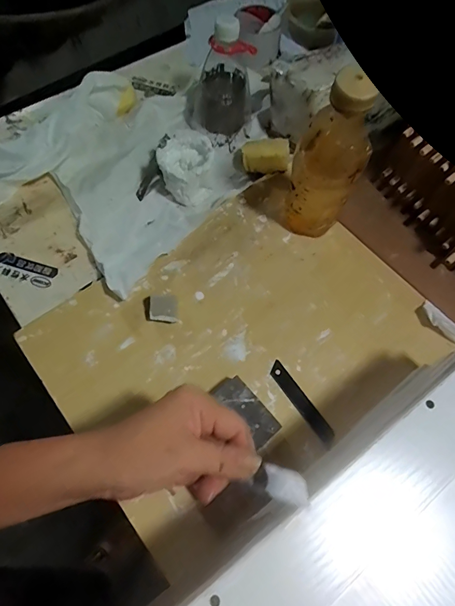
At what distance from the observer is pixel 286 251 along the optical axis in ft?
1.648

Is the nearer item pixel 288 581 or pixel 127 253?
pixel 288 581

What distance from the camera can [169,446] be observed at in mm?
255

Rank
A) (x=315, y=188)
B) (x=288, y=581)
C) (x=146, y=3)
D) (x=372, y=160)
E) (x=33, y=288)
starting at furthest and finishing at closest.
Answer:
(x=146, y=3)
(x=372, y=160)
(x=33, y=288)
(x=315, y=188)
(x=288, y=581)

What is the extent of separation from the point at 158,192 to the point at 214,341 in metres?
0.238

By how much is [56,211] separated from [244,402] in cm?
35.9

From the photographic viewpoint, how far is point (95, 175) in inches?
21.78

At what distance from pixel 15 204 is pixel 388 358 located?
516 millimetres

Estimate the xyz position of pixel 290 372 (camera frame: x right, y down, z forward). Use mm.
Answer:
(70, 76, 432)

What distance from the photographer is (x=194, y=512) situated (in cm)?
36.6

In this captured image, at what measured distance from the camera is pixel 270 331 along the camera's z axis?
448mm

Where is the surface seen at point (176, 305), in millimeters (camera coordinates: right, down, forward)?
(-59, 3, 453)

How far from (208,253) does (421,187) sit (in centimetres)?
28.3

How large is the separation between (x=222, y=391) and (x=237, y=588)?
18.3 cm

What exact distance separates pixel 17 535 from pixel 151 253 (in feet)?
2.993

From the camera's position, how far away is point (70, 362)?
42.4 centimetres

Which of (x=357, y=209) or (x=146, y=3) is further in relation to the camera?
(x=146, y=3)

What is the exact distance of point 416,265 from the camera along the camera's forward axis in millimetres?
498

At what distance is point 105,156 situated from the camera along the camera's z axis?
0.563m

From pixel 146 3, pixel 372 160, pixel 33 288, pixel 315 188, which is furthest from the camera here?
pixel 146 3

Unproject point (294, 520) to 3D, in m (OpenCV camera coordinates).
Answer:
(0.042, 0.136, 0.246)

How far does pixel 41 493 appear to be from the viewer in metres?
0.261

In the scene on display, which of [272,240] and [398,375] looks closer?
[398,375]
